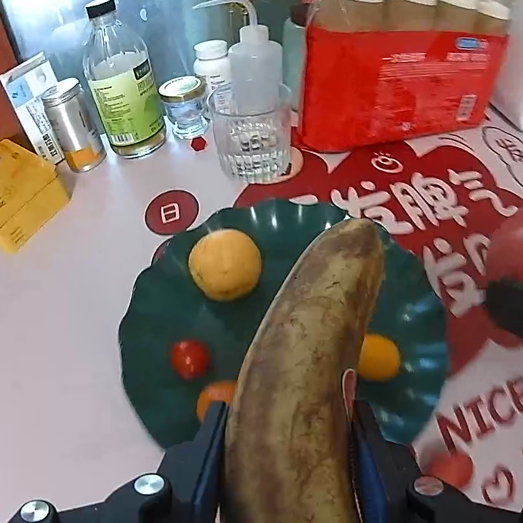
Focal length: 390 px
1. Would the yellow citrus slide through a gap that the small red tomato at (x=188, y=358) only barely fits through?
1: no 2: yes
1
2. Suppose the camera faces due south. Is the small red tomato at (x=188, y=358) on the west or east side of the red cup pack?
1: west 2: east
2
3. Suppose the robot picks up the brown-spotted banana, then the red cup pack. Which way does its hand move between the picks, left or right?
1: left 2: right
2
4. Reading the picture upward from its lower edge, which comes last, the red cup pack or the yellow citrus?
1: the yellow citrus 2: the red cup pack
2
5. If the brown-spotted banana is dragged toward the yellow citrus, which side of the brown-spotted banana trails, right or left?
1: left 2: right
2
